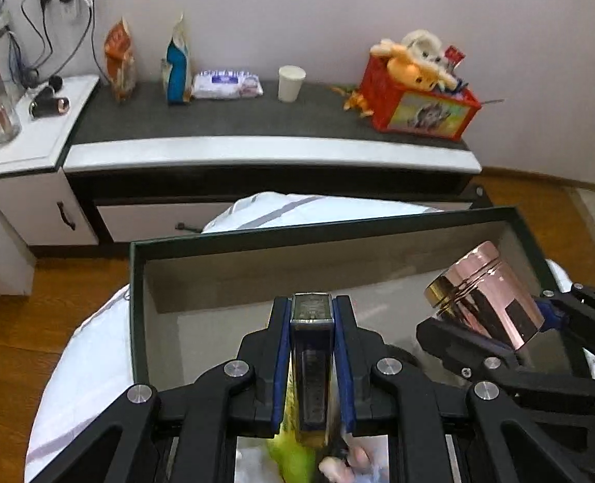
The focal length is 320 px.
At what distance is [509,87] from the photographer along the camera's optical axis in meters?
1.024

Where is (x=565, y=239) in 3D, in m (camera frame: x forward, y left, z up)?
(1.437, -1.625, -0.016)

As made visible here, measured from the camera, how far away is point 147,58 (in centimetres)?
75.3

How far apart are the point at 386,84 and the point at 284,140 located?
1.090ft

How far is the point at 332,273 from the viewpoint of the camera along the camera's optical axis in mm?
213

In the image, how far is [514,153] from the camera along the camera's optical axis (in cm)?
140.9

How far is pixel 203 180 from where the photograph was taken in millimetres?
731

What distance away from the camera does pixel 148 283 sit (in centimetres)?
16.2

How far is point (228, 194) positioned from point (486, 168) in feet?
4.615

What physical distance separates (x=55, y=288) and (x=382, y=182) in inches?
42.93

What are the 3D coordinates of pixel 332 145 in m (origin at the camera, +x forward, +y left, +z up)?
(0.780, -0.088, 0.243)

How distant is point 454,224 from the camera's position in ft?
0.703

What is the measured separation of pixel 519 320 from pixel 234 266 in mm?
153

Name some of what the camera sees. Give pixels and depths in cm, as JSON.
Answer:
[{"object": "toy crate", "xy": [419, 109], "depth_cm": 80.4}, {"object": "slim case", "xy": [312, 350], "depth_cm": 10.5}, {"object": "low cabinet", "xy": [264, 148], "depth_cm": 72.8}, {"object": "paper cup", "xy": [291, 84], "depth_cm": 79.8}]

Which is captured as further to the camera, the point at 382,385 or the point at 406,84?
the point at 406,84

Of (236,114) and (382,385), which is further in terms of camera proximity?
(236,114)

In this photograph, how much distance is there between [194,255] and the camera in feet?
0.547
